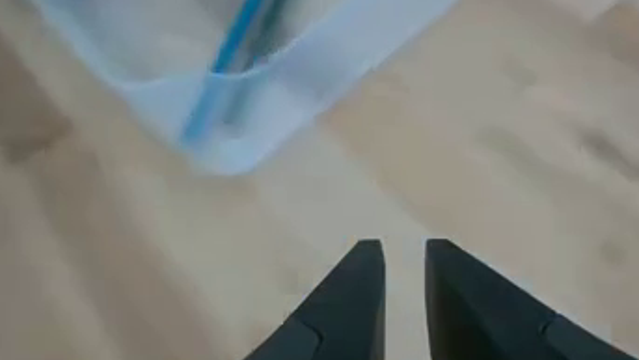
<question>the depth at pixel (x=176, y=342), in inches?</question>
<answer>9.9 in</answer>
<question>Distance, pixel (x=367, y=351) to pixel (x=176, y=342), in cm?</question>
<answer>20.0 cm</answer>
